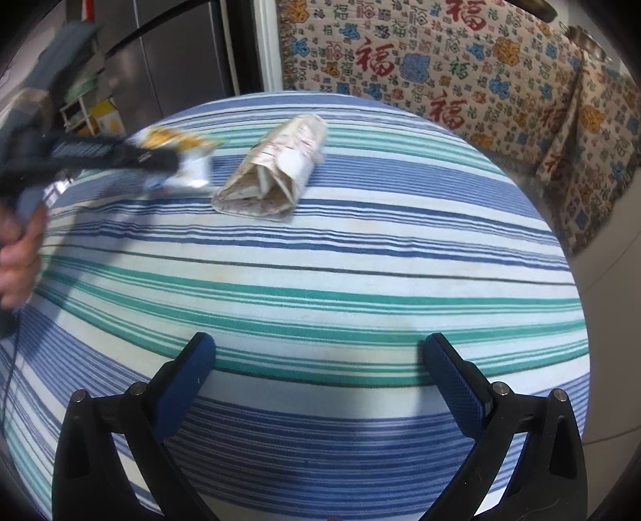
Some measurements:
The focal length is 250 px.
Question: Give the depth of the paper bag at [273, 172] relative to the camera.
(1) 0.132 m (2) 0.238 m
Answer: 1

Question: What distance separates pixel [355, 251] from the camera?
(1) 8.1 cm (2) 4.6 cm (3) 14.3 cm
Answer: 3

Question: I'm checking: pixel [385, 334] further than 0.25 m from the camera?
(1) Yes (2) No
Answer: 2

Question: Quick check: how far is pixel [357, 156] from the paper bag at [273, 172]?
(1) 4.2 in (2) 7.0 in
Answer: 1

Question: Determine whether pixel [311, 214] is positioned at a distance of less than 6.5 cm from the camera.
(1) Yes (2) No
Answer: 2

